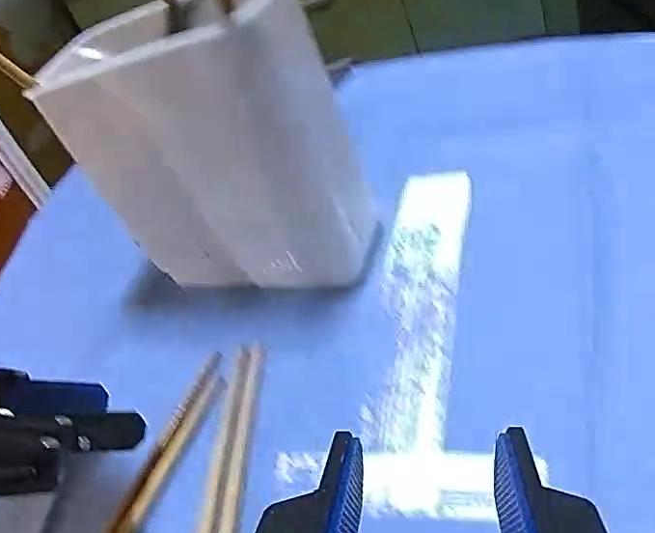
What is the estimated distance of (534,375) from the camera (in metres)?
0.24

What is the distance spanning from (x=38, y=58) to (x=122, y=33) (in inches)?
50.35

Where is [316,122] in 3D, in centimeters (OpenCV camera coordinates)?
(-0.6, -6.4, 26.1)

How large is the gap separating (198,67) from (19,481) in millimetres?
167

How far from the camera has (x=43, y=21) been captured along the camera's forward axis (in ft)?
4.53

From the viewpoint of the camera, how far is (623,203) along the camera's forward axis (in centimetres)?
28.5

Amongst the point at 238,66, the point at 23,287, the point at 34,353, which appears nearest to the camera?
the point at 238,66

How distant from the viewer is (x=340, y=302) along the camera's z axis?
31.1 centimetres

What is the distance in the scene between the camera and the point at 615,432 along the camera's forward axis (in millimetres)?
208

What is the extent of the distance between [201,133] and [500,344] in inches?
6.41

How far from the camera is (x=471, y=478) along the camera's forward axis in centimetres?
22.0

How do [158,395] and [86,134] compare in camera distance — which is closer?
[86,134]

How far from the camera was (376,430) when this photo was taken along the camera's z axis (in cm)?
25.2

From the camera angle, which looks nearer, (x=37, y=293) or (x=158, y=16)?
(x=158, y=16)

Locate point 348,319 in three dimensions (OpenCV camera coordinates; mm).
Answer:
(11, 27, 301)

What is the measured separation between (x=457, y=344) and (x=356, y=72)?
0.29 metres

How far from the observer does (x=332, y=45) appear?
5.441 feet

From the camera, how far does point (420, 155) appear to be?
0.37 meters

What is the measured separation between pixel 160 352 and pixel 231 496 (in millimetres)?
113

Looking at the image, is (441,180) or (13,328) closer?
(441,180)

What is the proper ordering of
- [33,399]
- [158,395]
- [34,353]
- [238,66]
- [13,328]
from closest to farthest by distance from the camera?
[238,66] < [33,399] < [158,395] < [34,353] < [13,328]

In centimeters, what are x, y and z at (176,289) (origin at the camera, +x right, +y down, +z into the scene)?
(-9.7, 1.3, 37.2)

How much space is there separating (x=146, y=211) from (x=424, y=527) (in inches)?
8.47
